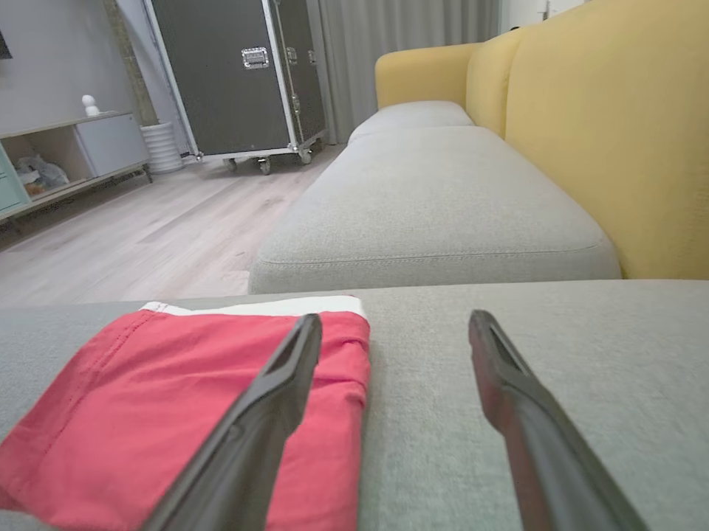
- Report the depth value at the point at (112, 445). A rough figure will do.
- Roughly 7 inches
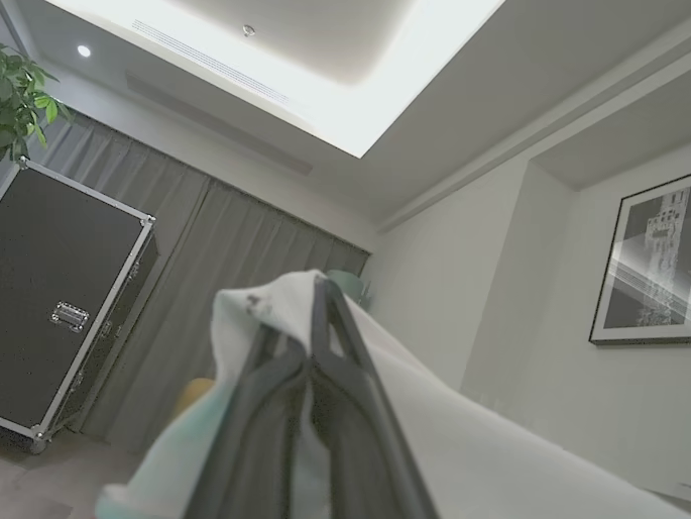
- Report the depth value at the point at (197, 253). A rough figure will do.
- Roughly 139 inches
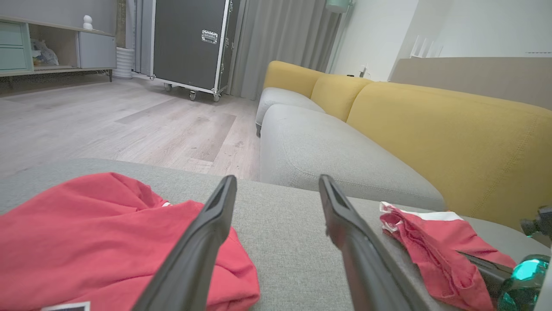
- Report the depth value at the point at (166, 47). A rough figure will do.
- Roughly 83 inches
